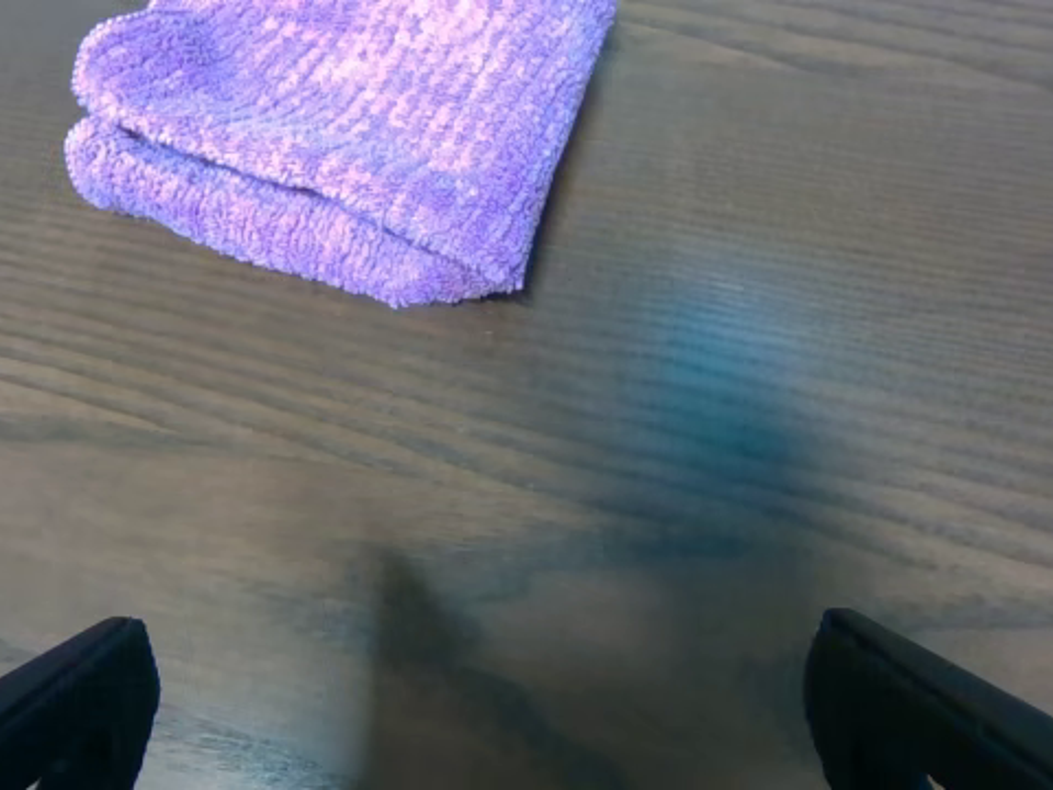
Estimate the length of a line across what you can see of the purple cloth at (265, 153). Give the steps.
Physical span ≈ 15.2 cm
Opposite edges: (66, 153), (560, 153)
Apparent span = 560 - 66 = 494 px
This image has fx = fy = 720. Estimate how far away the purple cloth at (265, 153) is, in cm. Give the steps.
Distance = focal length × physical span / apparent span = 720 × 15.2 / 494 = 22.2 cm
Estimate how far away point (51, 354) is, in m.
0.214
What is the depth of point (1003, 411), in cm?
19.1
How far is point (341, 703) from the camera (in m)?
0.166
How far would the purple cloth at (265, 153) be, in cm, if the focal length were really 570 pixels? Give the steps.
Distance = focal length × physical span / apparent span = 570 × 15.2 / 494 = 17.5 cm
